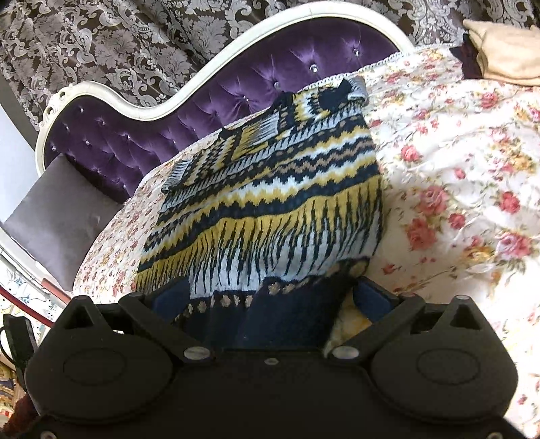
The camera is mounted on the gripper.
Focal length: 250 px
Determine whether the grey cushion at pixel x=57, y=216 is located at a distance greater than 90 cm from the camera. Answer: no
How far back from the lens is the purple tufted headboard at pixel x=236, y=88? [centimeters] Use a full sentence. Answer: From the lens, the purple tufted headboard at pixel x=236, y=88 is about 52.2 cm away.
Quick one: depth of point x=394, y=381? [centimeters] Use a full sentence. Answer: The depth at point x=394, y=381 is 4.3 cm.
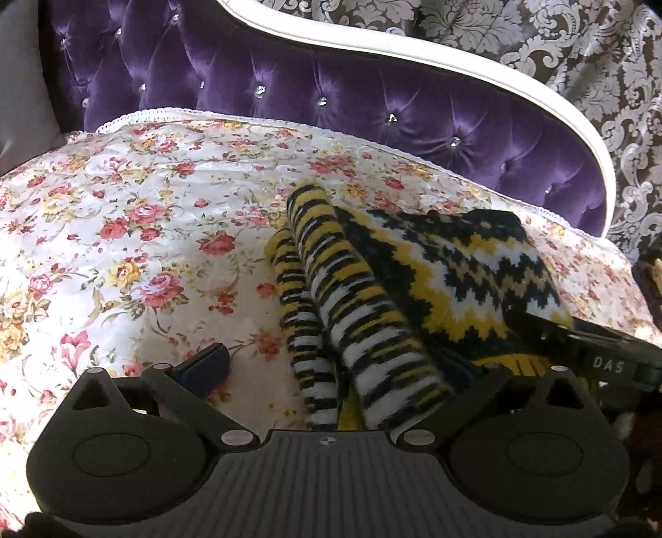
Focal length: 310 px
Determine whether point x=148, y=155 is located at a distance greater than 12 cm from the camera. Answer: yes
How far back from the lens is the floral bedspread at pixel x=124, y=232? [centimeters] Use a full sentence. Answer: From the lens, the floral bedspread at pixel x=124, y=232 is about 18.3 cm away.
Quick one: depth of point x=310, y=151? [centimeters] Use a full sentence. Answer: The depth at point x=310, y=151 is 32.9 cm.
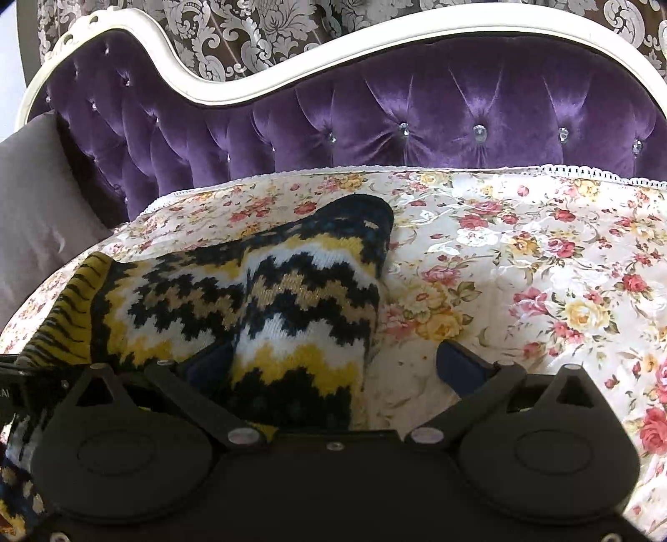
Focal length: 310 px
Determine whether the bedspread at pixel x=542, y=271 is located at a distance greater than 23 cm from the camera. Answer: no
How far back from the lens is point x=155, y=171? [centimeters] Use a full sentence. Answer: From the lens, point x=155, y=171 is about 48.9 cm away.
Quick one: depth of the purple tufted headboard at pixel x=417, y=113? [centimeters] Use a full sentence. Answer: The depth at the purple tufted headboard at pixel x=417, y=113 is 28.8 cm.
